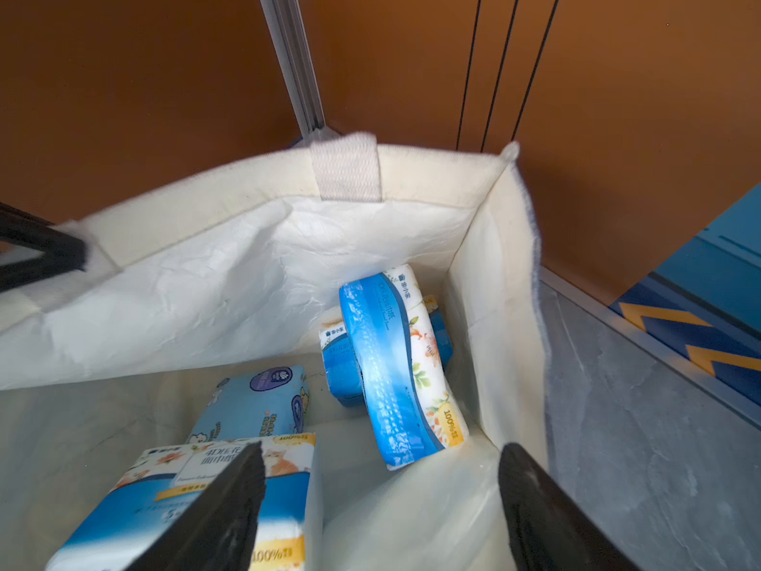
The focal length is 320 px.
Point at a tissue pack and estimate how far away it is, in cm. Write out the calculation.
Position in the image: (419, 425)
Edges: (363, 379), (438, 353)
Size in pixels = √((438 − 363)² + (379 − 353)²) = 79 px
True size ≈ 6.0 cm
Depth = focal length × true size ÷ size in pixels = 320 × 6.0 ÷ 79 = 24.3 cm
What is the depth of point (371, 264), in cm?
24.8
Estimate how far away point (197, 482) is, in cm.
22.0
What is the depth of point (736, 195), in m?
0.283
